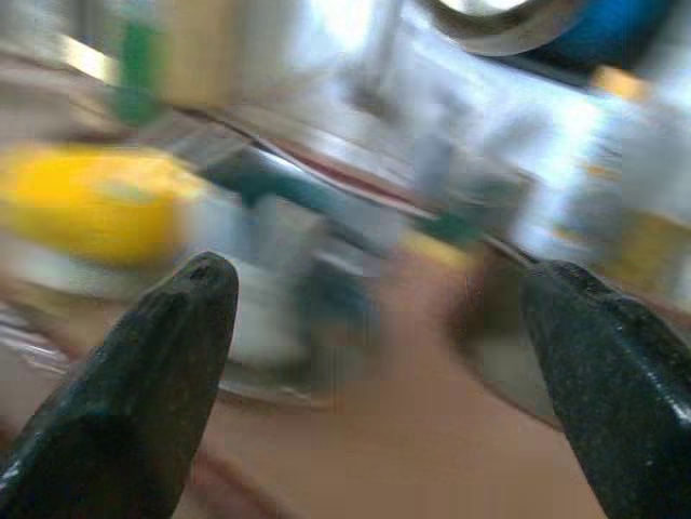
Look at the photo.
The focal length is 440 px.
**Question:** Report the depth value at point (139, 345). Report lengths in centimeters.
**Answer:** 6.3 centimeters

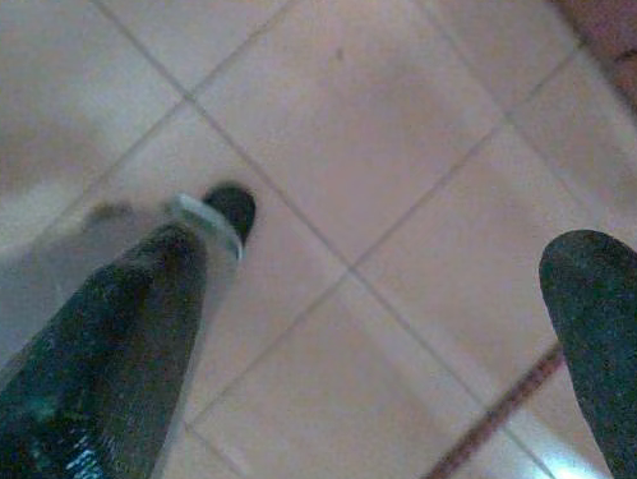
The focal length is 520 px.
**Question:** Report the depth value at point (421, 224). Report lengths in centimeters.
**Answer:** 68.8 centimeters

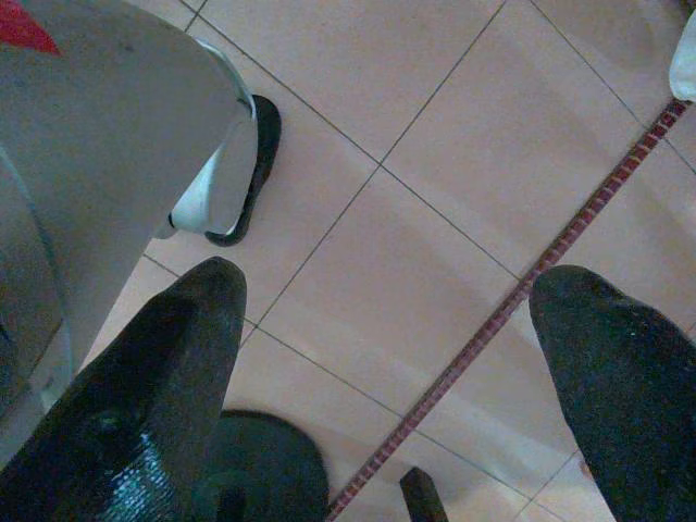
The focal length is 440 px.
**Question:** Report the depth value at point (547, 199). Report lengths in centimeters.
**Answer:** 67.4 centimeters

